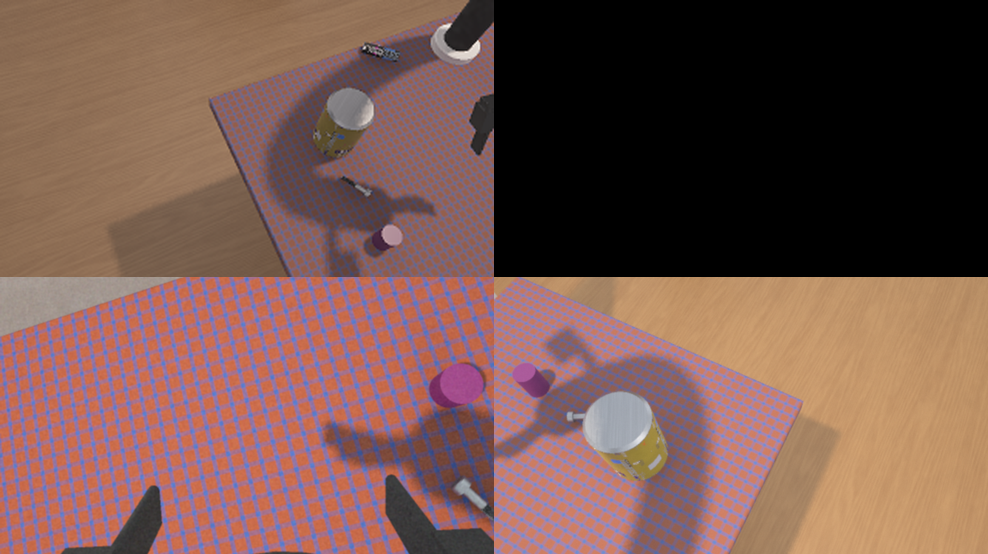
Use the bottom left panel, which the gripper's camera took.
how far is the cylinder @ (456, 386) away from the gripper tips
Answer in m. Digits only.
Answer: 0.198
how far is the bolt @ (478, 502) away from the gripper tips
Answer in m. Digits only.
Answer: 0.226
